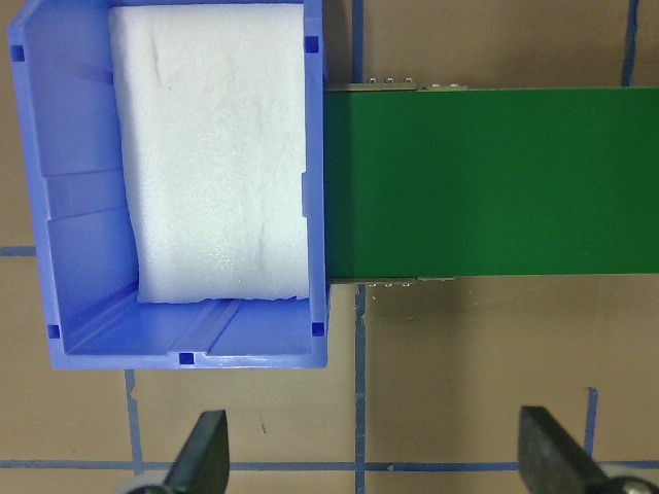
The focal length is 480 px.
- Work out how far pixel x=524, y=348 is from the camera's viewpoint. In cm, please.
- 48.4 centimetres
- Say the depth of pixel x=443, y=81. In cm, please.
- 43.7 centimetres
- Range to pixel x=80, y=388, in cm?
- 50.4 centimetres
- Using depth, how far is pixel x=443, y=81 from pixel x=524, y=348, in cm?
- 27.5 centimetres
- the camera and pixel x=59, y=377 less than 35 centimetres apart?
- no
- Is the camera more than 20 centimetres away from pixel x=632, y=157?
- yes
